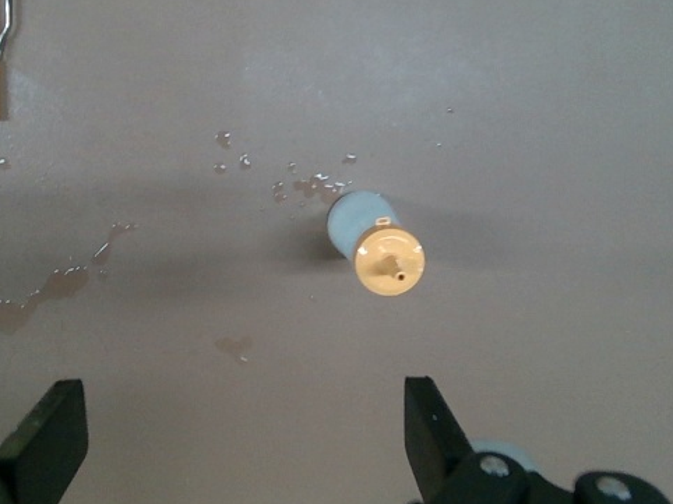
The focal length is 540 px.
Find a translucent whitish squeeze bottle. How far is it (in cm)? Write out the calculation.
Location: (386, 254)
Endpoints: (352, 261), (398, 225)
Size in the image = √((398 - 352)² + (261 - 225)²) = 58 px
Physical size ≈ 4.5 cm
Depth = focal length × physical size / size in the image = 540 × 4.5 / 58 = 41.9 cm
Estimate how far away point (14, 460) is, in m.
0.11
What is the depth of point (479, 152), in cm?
56.2
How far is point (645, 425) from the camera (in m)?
0.60
